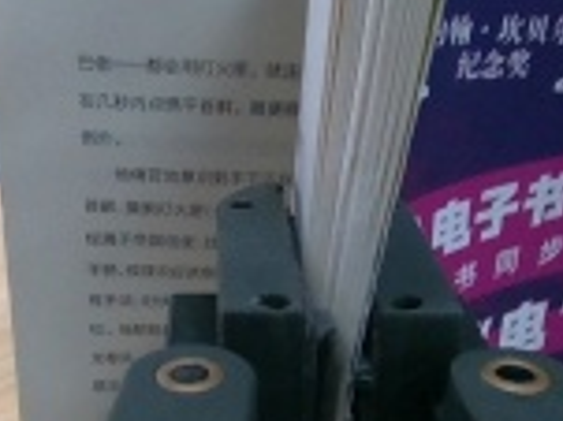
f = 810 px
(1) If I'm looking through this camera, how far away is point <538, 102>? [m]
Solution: The camera is 0.144 m from point <538, 102>.
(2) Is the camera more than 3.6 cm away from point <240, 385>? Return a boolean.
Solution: True
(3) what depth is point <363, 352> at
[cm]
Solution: I'd estimate 8.6 cm.
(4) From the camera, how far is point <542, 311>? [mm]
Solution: I'd estimate 161 mm.
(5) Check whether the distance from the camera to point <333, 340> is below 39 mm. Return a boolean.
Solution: False
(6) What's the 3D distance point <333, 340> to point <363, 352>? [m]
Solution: About 0.004 m apart.
